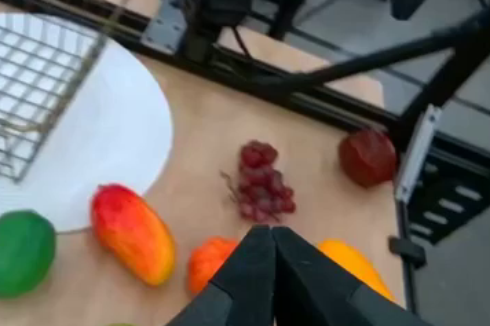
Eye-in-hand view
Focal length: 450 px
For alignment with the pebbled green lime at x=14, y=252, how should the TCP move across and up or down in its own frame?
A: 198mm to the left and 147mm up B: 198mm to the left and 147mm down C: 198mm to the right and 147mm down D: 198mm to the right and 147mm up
B
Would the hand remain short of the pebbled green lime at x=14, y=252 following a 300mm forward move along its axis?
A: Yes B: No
B
